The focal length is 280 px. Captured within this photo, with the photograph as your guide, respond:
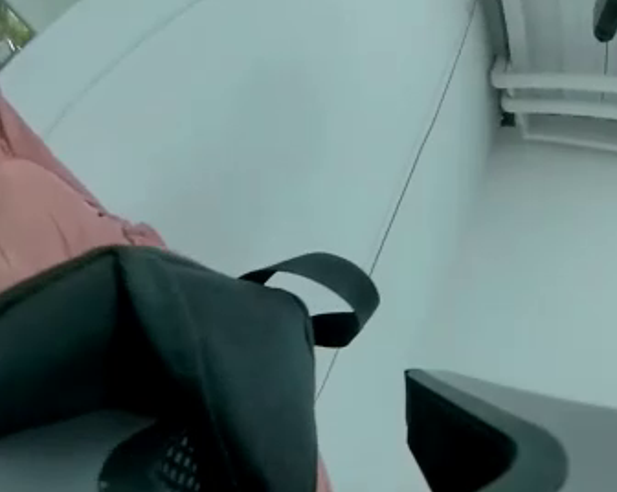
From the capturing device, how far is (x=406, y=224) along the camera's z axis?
2.974 feet

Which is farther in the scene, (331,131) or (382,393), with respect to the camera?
(382,393)

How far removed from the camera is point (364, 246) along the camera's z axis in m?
0.767

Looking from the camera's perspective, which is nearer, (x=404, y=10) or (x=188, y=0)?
(x=188, y=0)

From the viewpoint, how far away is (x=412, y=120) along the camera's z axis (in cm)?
79.0

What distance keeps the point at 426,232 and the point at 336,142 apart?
24.25 inches

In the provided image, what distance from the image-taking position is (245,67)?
16.58 inches

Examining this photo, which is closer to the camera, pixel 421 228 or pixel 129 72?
pixel 129 72

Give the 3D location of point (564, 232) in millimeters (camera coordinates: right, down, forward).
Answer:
(1353, -58, 1119)

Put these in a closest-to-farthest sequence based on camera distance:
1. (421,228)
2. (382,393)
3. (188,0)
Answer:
(188,0), (421,228), (382,393)

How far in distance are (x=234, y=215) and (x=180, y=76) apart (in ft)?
0.802

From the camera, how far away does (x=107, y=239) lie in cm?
29.3

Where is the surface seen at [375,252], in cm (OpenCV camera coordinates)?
(20.1, 2.0, 81.3)

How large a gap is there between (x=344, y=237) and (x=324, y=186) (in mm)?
155

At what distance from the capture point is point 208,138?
0.420 meters

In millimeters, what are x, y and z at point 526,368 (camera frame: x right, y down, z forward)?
(968, 572, 984)

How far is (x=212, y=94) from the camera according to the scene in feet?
1.319

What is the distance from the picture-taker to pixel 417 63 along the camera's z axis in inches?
29.44

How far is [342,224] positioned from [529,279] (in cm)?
112.8

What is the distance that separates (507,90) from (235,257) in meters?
1.784

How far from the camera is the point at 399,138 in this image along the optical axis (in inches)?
30.15

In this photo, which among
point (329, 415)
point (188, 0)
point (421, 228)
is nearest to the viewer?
point (188, 0)

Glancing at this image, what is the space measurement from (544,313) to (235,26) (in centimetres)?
156.5
